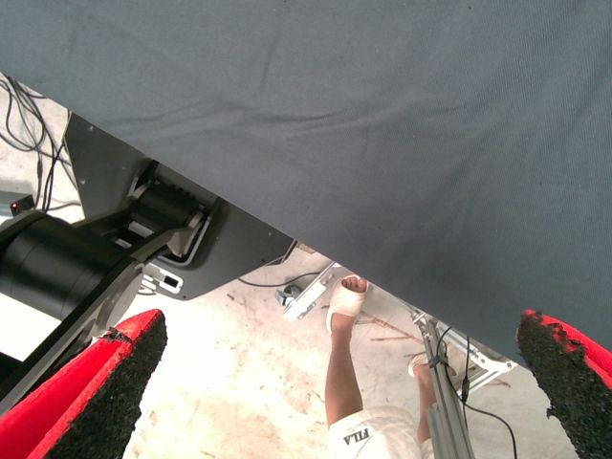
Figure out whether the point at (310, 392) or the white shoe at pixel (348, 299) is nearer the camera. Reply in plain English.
Looks like the white shoe at pixel (348, 299).
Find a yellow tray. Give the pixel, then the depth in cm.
This photo doesn't show any yellow tray.
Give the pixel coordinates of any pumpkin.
This photo doesn't show any pumpkin.
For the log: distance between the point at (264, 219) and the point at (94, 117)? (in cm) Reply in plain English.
About 14.0cm apart.
